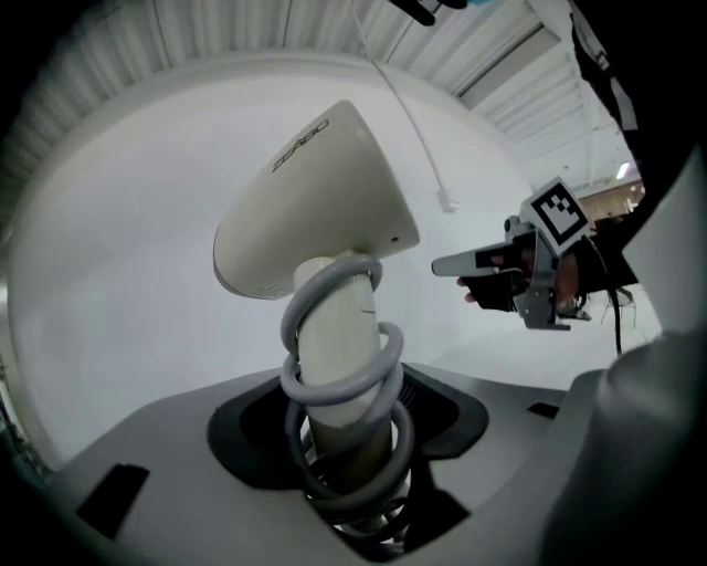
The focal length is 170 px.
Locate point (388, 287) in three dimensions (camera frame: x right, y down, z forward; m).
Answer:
(0.102, 0.013, 0.478)

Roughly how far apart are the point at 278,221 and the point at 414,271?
489mm

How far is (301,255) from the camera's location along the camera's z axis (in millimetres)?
97

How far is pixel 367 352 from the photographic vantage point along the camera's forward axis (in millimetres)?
81

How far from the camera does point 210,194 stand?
331 millimetres

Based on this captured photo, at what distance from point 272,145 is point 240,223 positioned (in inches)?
19.81

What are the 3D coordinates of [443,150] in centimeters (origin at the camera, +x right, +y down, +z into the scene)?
(44.4, -65.1, 63.1)

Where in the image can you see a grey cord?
(345, 384)

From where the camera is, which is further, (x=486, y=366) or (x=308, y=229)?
(x=486, y=366)

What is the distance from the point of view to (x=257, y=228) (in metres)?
0.09

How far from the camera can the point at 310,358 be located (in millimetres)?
81

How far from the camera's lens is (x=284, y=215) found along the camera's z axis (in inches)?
3.25

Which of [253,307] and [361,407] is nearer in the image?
[361,407]

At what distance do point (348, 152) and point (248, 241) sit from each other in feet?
0.26

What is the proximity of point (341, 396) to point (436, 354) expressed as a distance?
23.74 inches

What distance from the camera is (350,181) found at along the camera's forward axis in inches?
2.73

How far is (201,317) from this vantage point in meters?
0.32

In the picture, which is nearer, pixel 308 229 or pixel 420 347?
pixel 308 229
